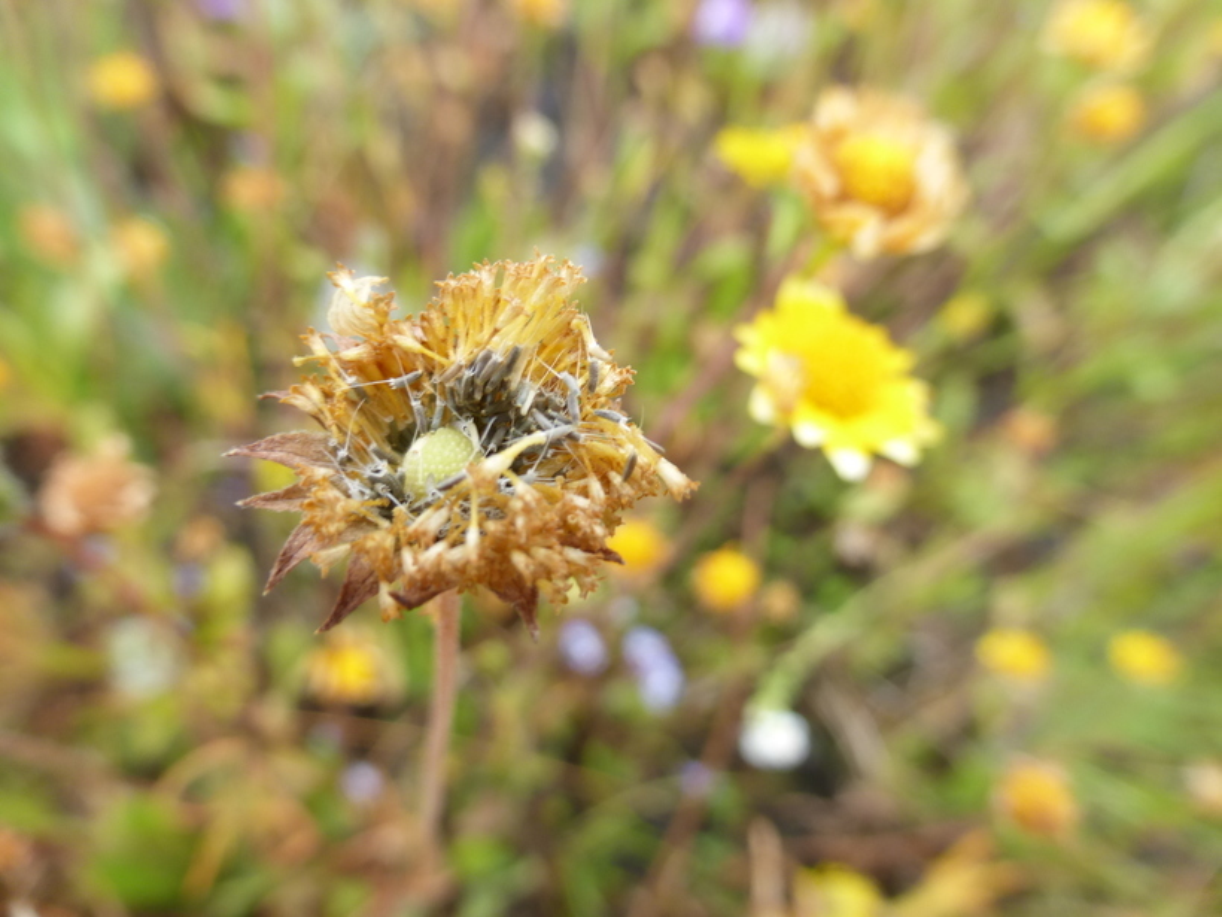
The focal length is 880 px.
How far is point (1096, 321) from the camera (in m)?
0.16
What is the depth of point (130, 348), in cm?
14.2
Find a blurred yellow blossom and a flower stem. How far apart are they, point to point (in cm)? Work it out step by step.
Blurred yellow blossom: at (833, 380), depth ≈ 8.7 cm
Flower stem: at (438, 717), depth ≈ 6.1 cm
Gap across the image ≈ 4.3 cm
Depth gap = 8.7 - 6.1 = 2.6 cm
Distance = sqrt(gap across the image^2 + depth gap^2) = sqrt(4.3^2 + 2.6^2) = 5.0 cm
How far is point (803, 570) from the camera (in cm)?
14.7
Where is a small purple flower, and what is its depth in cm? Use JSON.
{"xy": [653, 668], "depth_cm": 12.4}
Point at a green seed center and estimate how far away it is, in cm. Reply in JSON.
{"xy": [435, 459], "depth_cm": 5.3}
